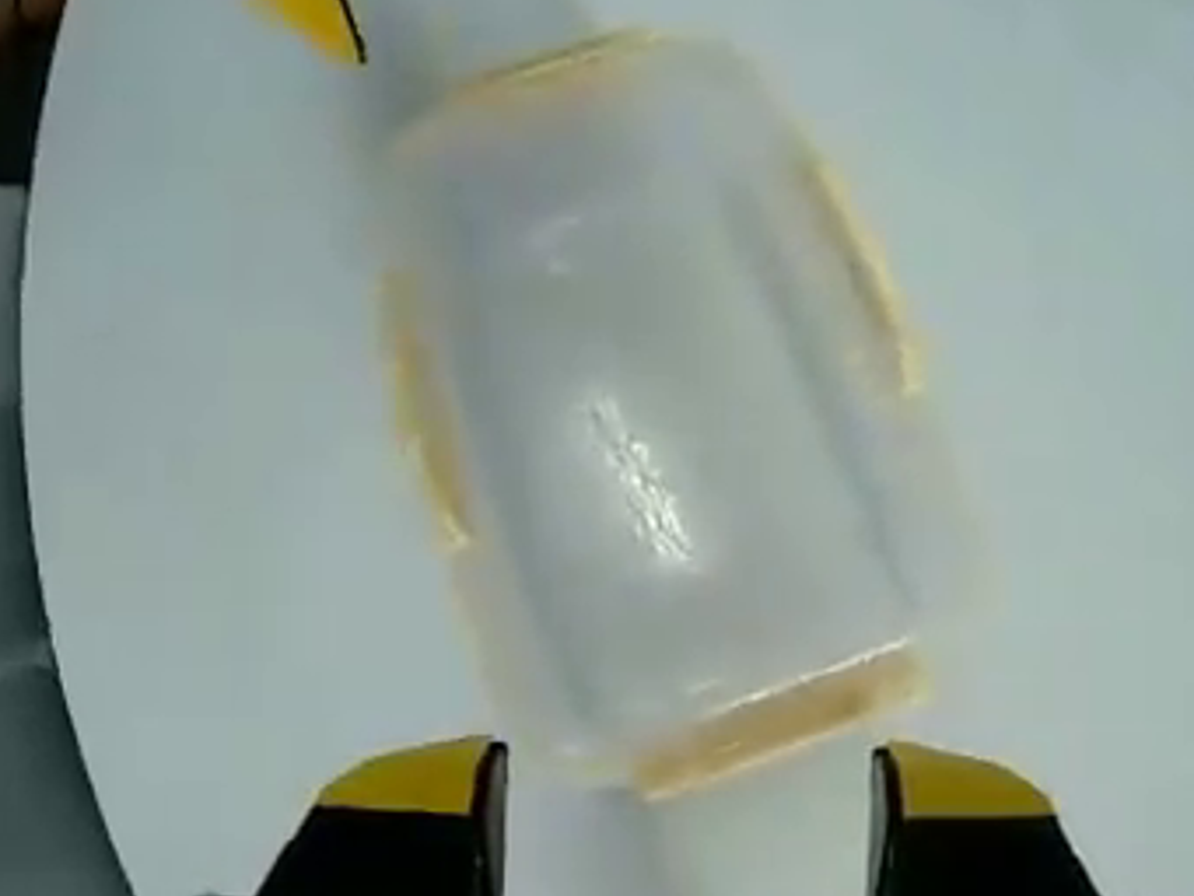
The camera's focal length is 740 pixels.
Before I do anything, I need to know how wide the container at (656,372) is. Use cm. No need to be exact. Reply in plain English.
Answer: The physical width of the container at (656,372) comes out to 17 centimetres.
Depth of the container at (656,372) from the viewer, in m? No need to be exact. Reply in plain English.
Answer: The range from the camera to the container at (656,372) is 0.24 metres.
